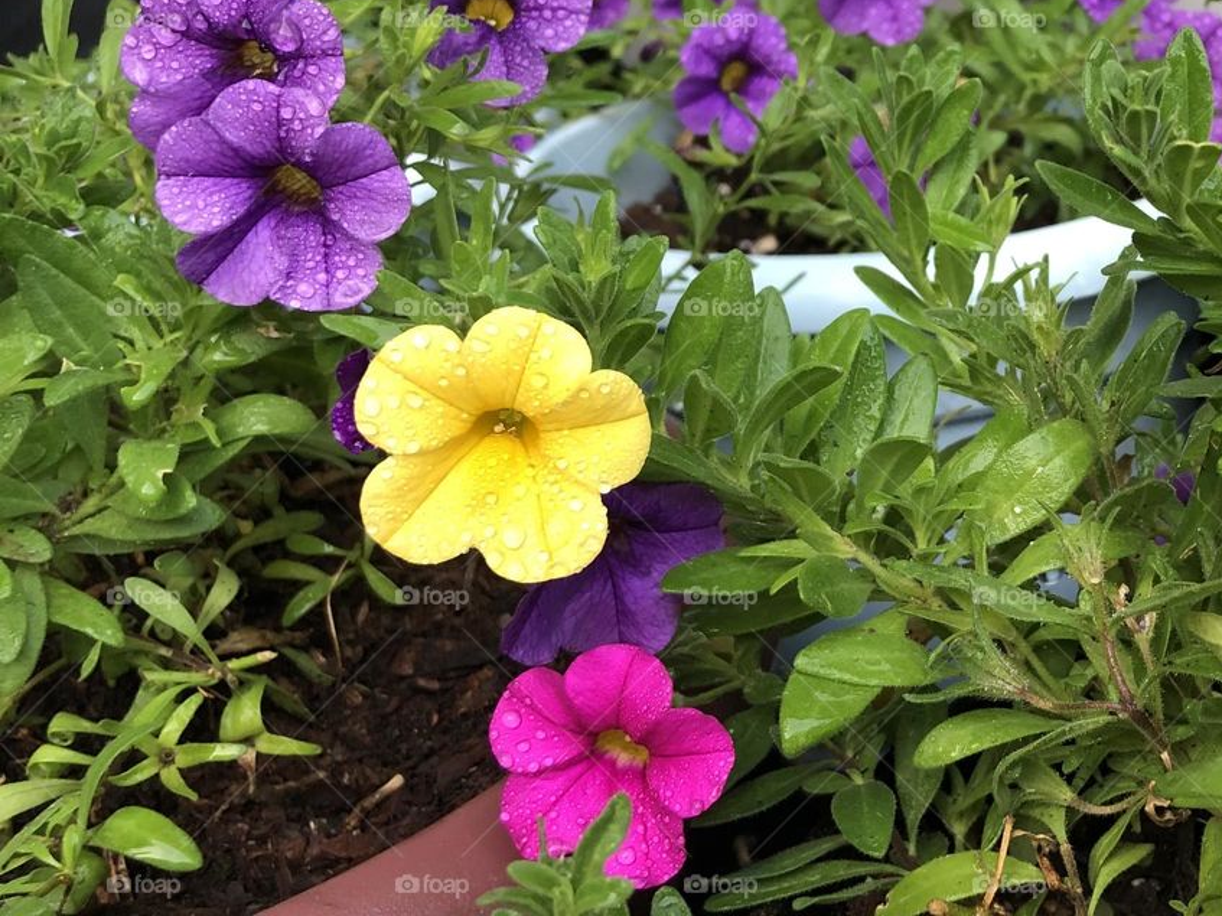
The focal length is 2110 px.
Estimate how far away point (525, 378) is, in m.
0.218
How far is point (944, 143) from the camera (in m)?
0.262
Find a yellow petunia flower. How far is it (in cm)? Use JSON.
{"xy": [497, 443], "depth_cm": 22.7}
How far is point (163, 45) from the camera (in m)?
0.256
